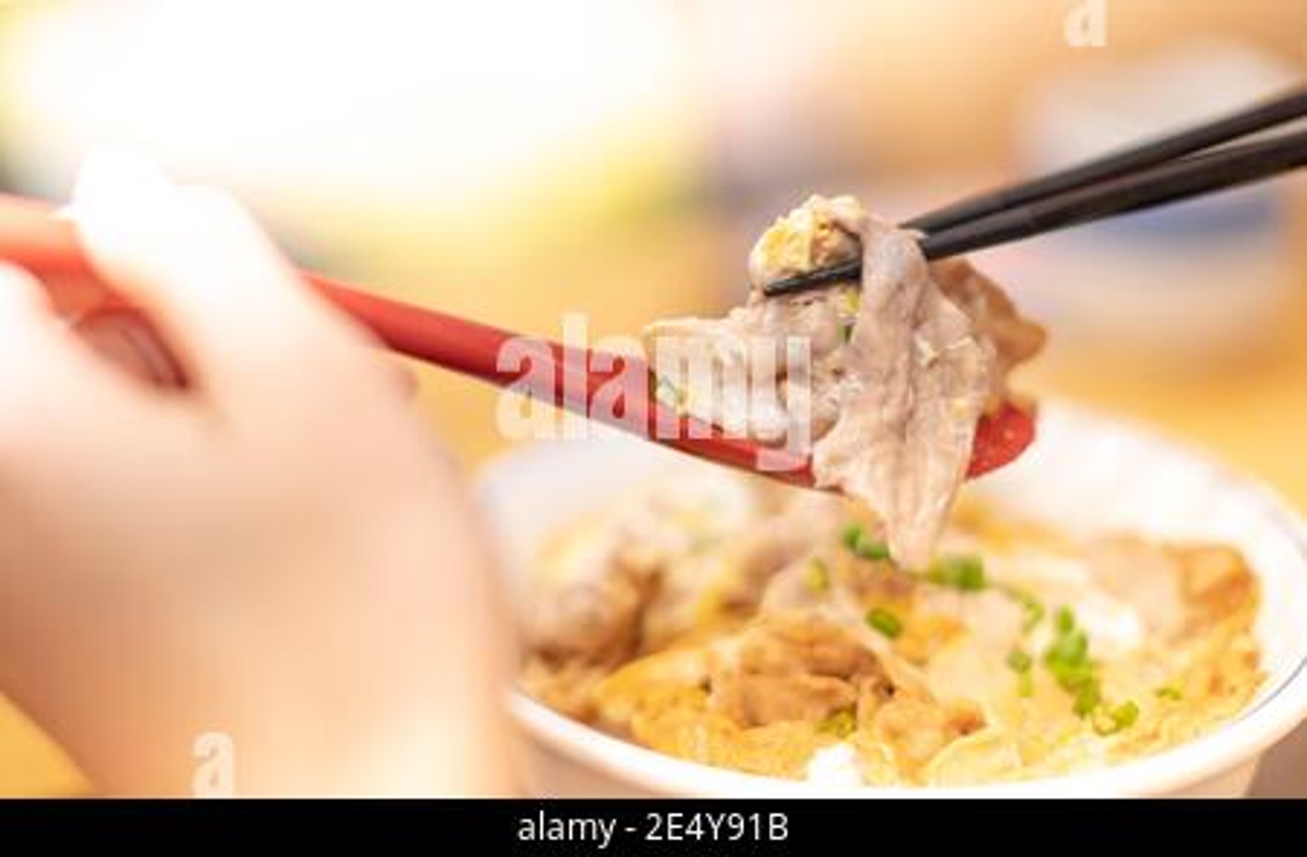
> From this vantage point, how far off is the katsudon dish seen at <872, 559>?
The depth is 472 millimeters.
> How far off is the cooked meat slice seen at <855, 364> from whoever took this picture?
I'd estimate 407 millimeters.
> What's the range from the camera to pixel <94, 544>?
I'd say 345 millimeters.
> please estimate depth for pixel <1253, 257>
About 579 millimeters.
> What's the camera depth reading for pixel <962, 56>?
Roughly 549 millimeters.
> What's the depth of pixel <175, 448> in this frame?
It's roughly 340 millimeters from the lens.
